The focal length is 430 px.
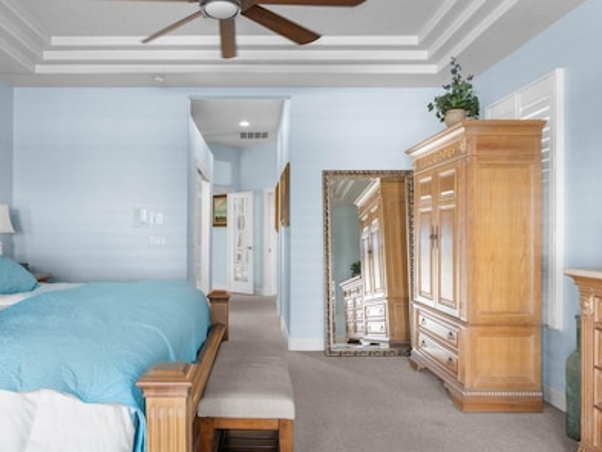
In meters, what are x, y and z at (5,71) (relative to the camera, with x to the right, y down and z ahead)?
(-2.74, -1.43, 3.74)

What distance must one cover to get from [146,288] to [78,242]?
6.97 ft

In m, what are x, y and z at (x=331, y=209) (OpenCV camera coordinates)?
(0.30, -0.17, 4.59)

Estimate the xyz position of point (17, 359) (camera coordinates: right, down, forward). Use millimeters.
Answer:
(-901, 424, 1250)

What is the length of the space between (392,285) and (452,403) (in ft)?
4.67

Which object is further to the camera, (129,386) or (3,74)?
(3,74)

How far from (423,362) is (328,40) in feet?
9.48

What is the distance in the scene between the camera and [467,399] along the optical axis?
3003 millimetres

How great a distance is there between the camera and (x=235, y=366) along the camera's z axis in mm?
2008

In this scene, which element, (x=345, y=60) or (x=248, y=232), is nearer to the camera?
(x=345, y=60)

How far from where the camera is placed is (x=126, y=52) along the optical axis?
379 cm

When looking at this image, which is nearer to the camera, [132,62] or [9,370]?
[9,370]

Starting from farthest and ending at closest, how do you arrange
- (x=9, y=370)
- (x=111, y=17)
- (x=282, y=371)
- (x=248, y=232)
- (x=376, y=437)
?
1. (x=248, y=232)
2. (x=111, y=17)
3. (x=376, y=437)
4. (x=282, y=371)
5. (x=9, y=370)

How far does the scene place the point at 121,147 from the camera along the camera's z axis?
4.32 m

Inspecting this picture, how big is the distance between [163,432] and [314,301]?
134 inches

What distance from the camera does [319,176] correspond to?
15.1ft

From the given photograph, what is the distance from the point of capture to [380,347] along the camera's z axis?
435cm

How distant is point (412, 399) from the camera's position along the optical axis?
323cm

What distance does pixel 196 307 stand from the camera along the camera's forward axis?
235 centimetres

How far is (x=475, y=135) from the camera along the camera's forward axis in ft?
10.0

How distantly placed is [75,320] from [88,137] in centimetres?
326

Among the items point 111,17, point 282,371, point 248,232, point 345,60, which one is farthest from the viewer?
point 248,232

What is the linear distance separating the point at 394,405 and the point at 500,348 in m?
0.81
